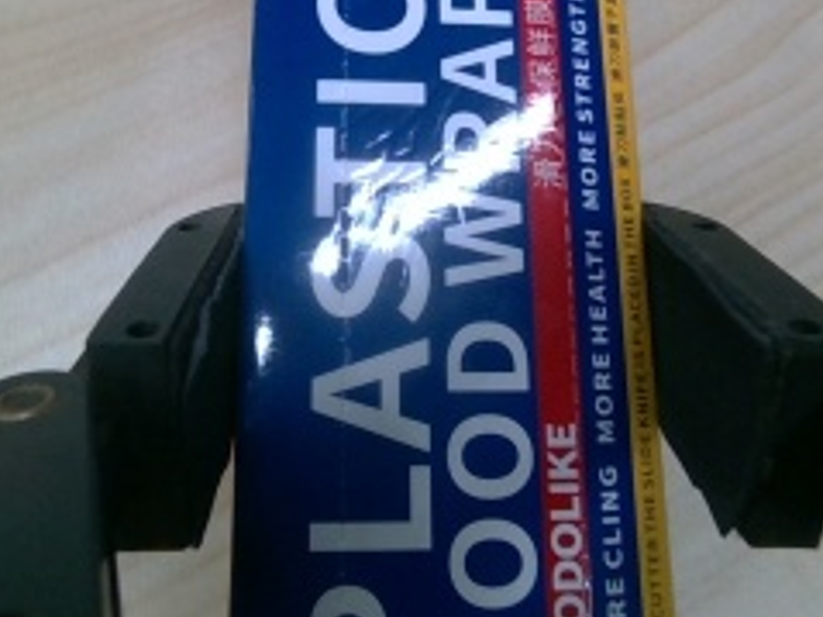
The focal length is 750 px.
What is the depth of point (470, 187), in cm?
8.3
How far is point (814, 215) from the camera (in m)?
0.159
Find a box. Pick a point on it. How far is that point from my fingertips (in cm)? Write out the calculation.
Where the fingertips would meet: at (432, 263), depth: about 11.4 cm
Box: at (452, 470), depth: about 7.5 cm
Forward = object depth - fingertip depth = 7.5 - 11.4 = -3.9 cm
Right of the fingertips: about -0.1 cm
Down from the fingertips: about 1.8 cm
Distance = sqrt(forward^2 + right^2 + down^2) = sqrt((-3.9)^2 + (-0.1)^2 + 1.8^2) = 4.3 cm
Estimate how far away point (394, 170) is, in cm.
8.3
